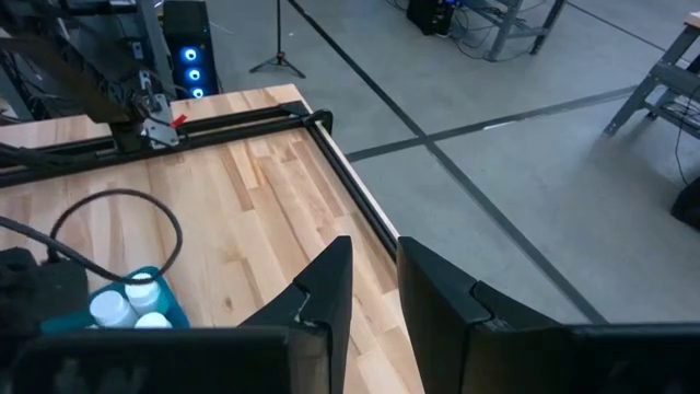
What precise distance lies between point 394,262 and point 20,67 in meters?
1.73

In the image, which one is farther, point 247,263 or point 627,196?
point 627,196

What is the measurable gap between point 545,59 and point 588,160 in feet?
4.97

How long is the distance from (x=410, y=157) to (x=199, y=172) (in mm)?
1663

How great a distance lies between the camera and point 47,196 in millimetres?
630

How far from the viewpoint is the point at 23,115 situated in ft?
4.79

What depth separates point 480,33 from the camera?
367.5cm

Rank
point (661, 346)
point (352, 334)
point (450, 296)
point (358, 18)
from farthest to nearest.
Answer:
point (358, 18)
point (352, 334)
point (450, 296)
point (661, 346)

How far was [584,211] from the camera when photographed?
6.804 ft

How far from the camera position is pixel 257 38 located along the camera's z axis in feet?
9.99

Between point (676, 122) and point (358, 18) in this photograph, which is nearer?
point (676, 122)

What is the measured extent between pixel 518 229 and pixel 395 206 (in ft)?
2.24

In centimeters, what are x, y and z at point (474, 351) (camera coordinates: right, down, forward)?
(2.1, 2.6, 5.8)

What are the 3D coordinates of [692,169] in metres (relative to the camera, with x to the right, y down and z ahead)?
(2.391, -0.173, 2.445)

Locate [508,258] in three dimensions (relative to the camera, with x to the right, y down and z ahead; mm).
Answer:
(800, 323, 1775)

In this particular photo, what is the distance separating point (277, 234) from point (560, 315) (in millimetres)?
1530

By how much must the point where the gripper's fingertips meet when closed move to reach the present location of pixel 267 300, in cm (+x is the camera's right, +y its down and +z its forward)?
(-13.6, 14.6, 44.3)

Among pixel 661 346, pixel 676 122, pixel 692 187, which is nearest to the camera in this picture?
pixel 661 346

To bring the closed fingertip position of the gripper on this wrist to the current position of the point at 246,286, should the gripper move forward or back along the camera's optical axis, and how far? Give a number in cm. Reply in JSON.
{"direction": "forward", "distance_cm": 45.4}

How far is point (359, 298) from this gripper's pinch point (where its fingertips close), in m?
0.49

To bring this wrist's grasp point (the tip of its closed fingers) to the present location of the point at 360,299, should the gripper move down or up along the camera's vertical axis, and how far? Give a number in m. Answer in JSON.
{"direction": "down", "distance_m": 0.151}

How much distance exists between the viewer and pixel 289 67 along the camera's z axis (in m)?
2.75

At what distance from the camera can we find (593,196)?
2.18m

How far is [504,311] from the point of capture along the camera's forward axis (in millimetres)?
63

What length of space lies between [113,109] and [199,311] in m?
0.38

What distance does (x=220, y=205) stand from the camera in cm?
66.6

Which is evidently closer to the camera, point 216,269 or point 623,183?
point 216,269
